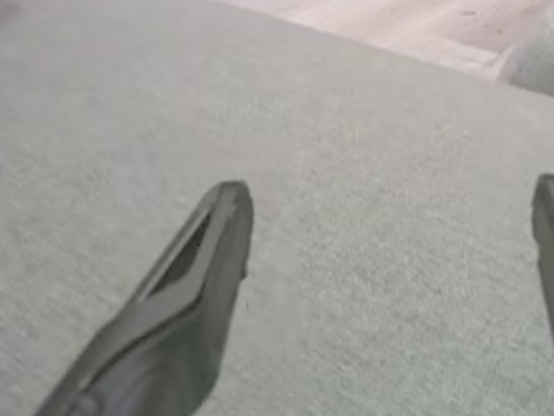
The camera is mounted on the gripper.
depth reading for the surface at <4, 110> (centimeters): 31.6
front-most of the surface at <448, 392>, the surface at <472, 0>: surface at <448, 392>
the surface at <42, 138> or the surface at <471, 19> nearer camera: surface at <42, 138>
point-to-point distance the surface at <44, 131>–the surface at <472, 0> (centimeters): 131.7
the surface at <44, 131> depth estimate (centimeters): 29.8
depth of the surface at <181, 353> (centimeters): 8.5
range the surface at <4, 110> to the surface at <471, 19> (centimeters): 121.0
